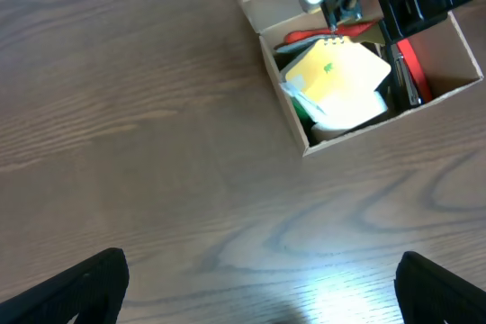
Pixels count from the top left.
How far from the tips of my gripper is the box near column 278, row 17, in centimeters? Reply in plain English.
Around 29.4 cm, I'd say.

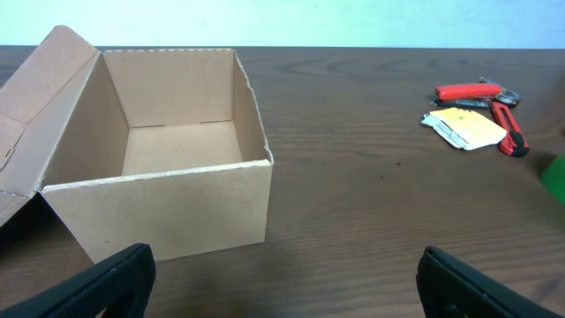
How far from the tips of my gripper is the box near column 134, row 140, in centimeters? Reply in plain English.
Around 30.6 cm, I'd say.

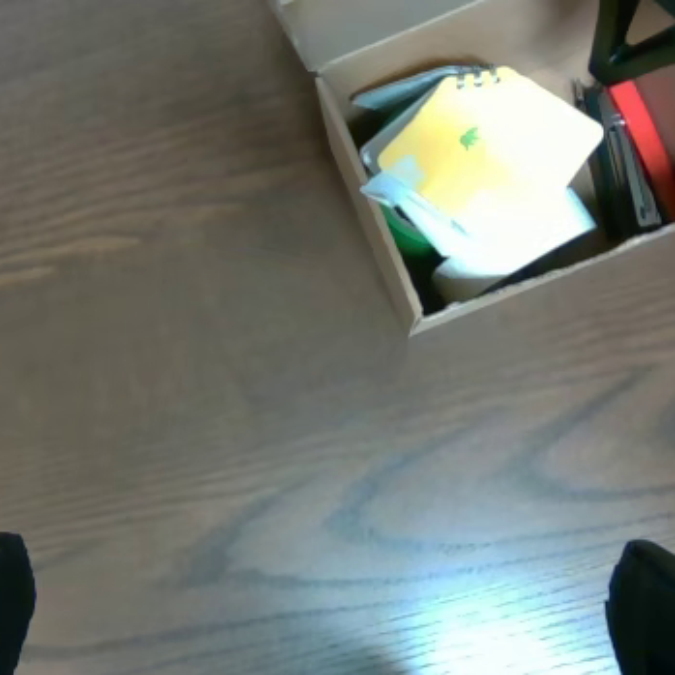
How far from the tips of my gripper is the box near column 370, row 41, in centimeters? Reply in plain English.
Around 29.0 cm, I'd say.

